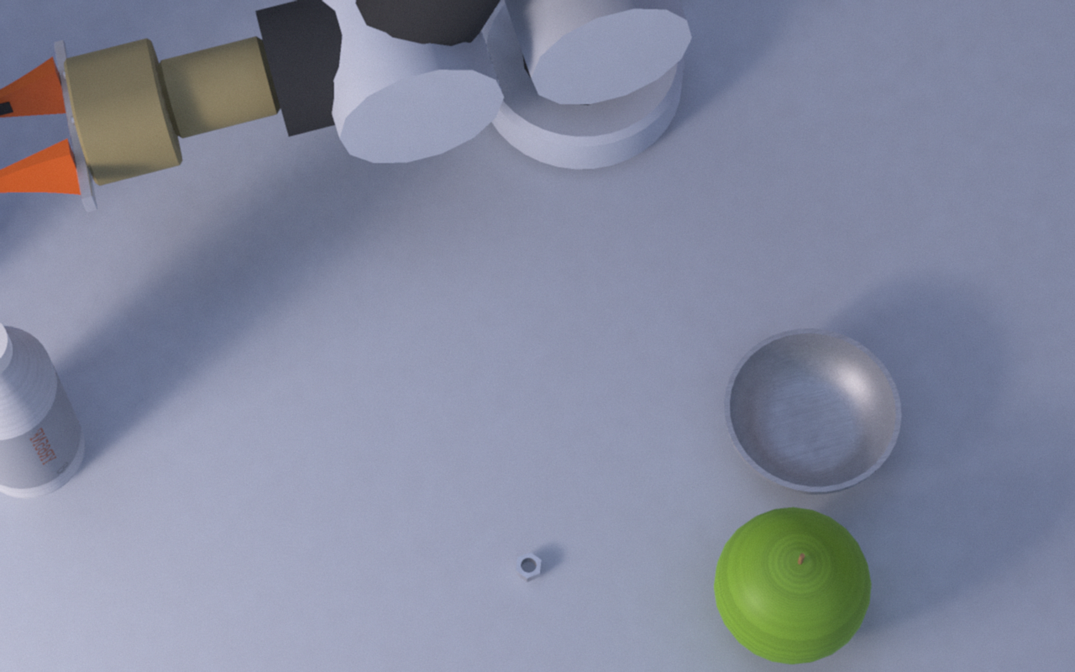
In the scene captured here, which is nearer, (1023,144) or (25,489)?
(25,489)

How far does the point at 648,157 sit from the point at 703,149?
32mm

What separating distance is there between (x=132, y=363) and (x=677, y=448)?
306 millimetres

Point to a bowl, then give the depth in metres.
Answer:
[812,411], 1.284 metres

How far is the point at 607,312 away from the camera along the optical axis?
131.3cm

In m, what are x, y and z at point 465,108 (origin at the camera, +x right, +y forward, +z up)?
(-0.038, 1.247, 0.122)

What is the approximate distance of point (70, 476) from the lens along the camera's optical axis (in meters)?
1.267

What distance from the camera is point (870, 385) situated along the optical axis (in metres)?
1.276

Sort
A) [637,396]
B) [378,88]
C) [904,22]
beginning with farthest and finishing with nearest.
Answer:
[904,22]
[637,396]
[378,88]

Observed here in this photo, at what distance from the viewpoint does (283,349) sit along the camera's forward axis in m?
1.302

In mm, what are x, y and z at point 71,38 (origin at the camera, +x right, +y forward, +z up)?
(-276, 1385, 177)

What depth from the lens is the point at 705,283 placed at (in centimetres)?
132.0

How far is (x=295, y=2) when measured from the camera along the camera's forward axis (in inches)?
49.09

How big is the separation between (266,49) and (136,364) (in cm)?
19.9

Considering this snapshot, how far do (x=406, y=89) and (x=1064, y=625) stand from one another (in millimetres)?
448

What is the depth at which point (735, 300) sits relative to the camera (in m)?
1.316

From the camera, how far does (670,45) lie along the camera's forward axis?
4.149 feet

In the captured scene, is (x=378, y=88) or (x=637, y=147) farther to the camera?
(x=637, y=147)
